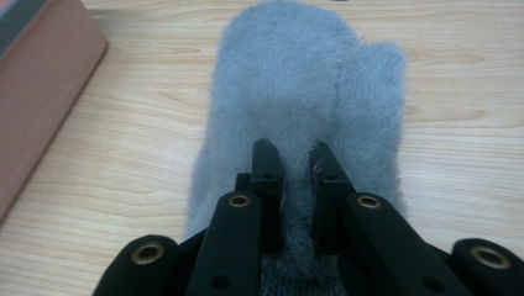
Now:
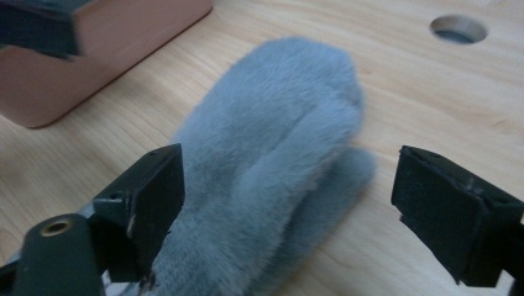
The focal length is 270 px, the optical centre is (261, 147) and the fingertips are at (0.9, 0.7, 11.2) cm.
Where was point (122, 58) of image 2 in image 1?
[38, 134]
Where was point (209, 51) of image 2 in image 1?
[131, 87]
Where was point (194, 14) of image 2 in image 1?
[93, 55]
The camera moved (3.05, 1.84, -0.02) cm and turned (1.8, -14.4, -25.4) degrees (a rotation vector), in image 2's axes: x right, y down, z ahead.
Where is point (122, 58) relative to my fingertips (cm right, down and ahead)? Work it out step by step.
Same point in image 1: (38, 134)
Lens distortion: small
Corrected for the turn = (38, 134) rotated by (-1.8, 14.4, 25.4) degrees = (153, 76)
Shift in x = 153 - 122 = 31 px
Pixels from centre = 153 - 261 = -108 px
Depth = (focal length * move right - pixels from centre * move ahead) / shift = (270 * 3.05 - (-108) * (-0.02)) / 31 = (823.5 - 2.16) / 31 = 821.34 / 31 = 26.5 cm
Right of the camera: about -13.7 cm
Down from the camera: about -8.9 cm
From the fingertips = (right, down, depth) - fingertips = (-13.7, -8.9, 26.5) - (0.9, 0.7, 11.2) = (-14.6, -9.6, 15.3) cm
Would closing now pinch that exact spot? no
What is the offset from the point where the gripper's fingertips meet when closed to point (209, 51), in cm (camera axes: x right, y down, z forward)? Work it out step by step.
Same point in image 1: (131, 87)
Lens distortion: small
Corrected for the turn = (131, 87) rotated by (-1.8, 14.4, 25.4) degrees = (238, 68)
Shift in x = 238 - 209 = 29 px
Pixels from centre = 238 - 261 = -23 px
Depth = (focal length * move right - pixels from centre * move ahead) / shift = (270 * 3.05 - (-23) * (-0.02)) / 29 = (823.5 - 0.46) / 29 = 823.04 / 29 = 28.4 cm
Right of the camera = (x - centre x) * depth / focal length = (209 - 261) * 28.4 / 270 = -5.5 cm
Down from the camera = (y - centre y) * depth / focal length = (51 - 147) * 28.4 / 270 = -10.1 cm
From the fingertips = (right, down, depth) - fingertips = (-5.5, -10.1, 28.4) - (0.9, 0.7, 11.2) = (-6.4, -10.8, 17.2) cm
Would closing now pinch that exact spot? no
